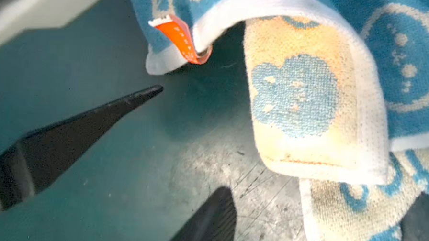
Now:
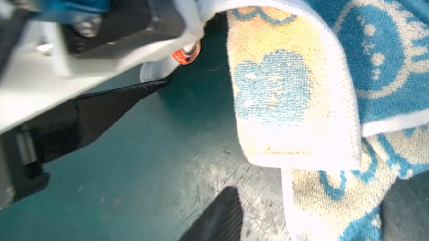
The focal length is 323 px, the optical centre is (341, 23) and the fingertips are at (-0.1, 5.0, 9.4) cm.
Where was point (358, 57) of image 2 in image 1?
[388, 67]
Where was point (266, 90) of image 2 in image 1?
[287, 95]
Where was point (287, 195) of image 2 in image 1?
[305, 203]
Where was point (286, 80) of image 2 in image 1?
[309, 87]
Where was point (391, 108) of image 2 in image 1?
[423, 124]
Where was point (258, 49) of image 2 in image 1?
[278, 52]
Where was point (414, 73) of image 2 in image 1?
out of view
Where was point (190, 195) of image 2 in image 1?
[201, 194]
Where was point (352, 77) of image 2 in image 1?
[382, 89]
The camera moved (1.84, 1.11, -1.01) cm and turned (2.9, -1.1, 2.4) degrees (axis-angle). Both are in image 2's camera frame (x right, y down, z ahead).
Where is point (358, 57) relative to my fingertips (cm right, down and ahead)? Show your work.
Same point in image 1: (388, 67)
Lens distortion: small
With the camera's turn undone = (388, 67) rotated by (-2.9, 1.1, -2.4) degrees = (397, 82)
Disparity in x = 397 − 358 = 39 px
Pixels from centre = 397 − 341 = 56 px
Depth = (focal length × move right − pixels from centre × move ahead) / disparity = (323 × 1.84 − 56 × (-1.01)) / 39 = (594.32 − (-56.56)) / 39 = 650.88 / 39 = 16.7 cm
Right of the camera ≈ 0.9 cm
Down from the camera ≈ 1.6 cm
From the fingertips = (right, down, depth) − fingertips = (0.9, 1.6, 16.7) − (-0.1, 5.0, 9.4) = (1.0, -3.4, 7.3) cm
Between the fingers? no
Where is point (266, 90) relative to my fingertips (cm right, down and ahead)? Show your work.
Same point in image 1: (287, 95)
Lens distortion: small
With the camera's turn undone = (287, 95) rotated by (-2.9, 1.1, -2.4) degrees = (296, 114)
Disparity in x = 296 − 266 = 30 px
Pixels from centre = 296 − 341 = -45 px
Depth = (focal length × move right − pixels from centre × move ahead) / disparity = (323 × 1.84 − (-45) × (-1.01)) / 30 = (594.32 − 45.45) / 30 = 548.87 / 30 = 18.3 cm
Right of the camera ≈ -4.3 cm
Down from the camera ≈ 3.5 cm
From the fingertips = (right, down, depth) − fingertips = (-4.3, 3.5, 18.3) − (-0.1, 5.0, 9.4) = (-4.2, -1.5, 8.9) cm
Between the fingers? no
